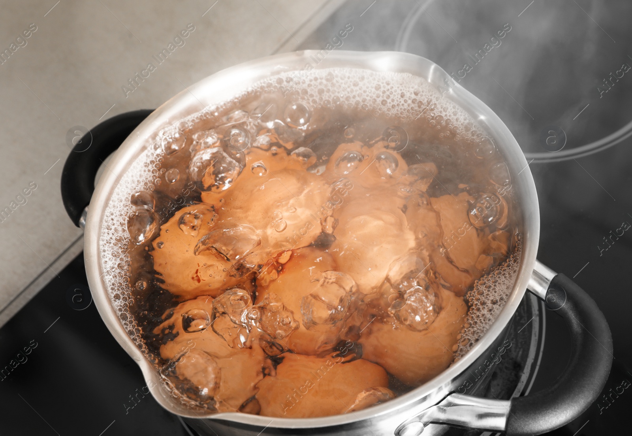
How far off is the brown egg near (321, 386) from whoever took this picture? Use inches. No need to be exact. Maybe 9 in.
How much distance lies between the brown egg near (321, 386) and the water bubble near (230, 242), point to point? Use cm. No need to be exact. Around 7 cm, point to point.
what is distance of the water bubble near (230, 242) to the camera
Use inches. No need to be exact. It's about 10 in away.
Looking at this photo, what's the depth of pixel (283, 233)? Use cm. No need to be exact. Looks like 26 cm.
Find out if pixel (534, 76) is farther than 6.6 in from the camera yes
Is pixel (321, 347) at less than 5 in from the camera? no
